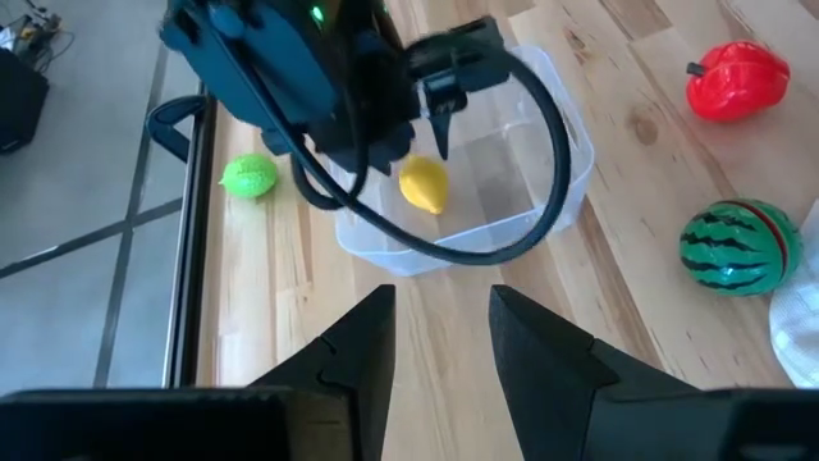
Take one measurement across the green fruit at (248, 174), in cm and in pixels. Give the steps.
True size ≈ 4.7 cm
Endpoints: (235, 159), (263, 192)
Apparent size = √((263 - 235)² + (192 - 159)²) = 43 px
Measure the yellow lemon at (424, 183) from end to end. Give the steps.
True size ≈ 4.6 cm
Endpoints: (400, 175), (447, 191)
Apparent size = √((447 - 400)² + (191 - 175)²) = 50 px
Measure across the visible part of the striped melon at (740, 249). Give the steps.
True size ≈ 6.0 cm
Endpoints: (740, 199), (740, 295)
Apparent size = 295 - 199 = 96 px
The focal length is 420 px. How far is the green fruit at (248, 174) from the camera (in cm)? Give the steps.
Depth = focal length · true size / apparent size = 420 · 4.7 / 43 = 45.9 cm
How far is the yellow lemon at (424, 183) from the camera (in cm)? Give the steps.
Depth = focal length · true size / apparent size = 420 · 4.6 / 50 = 38.6 cm
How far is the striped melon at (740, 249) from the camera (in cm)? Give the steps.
Depth = focal length · true size / apparent size = 420 · 6.0 / 96 = 26.2 cm
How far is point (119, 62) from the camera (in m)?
2.85
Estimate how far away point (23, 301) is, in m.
2.07
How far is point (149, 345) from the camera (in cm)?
166.2
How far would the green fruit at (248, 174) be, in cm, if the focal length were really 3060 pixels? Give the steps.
Depth = focal length · true size / apparent size = 3060 · 4.7 / 43 = 334.5 cm
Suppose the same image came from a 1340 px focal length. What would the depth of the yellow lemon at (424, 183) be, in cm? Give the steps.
Depth = focal length · true size / apparent size = 1340 · 4.6 / 50 = 123.3 cm
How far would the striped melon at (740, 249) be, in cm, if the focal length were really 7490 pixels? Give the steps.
Depth = focal length · true size / apparent size = 7490 · 6.0 / 96 = 468.1 cm
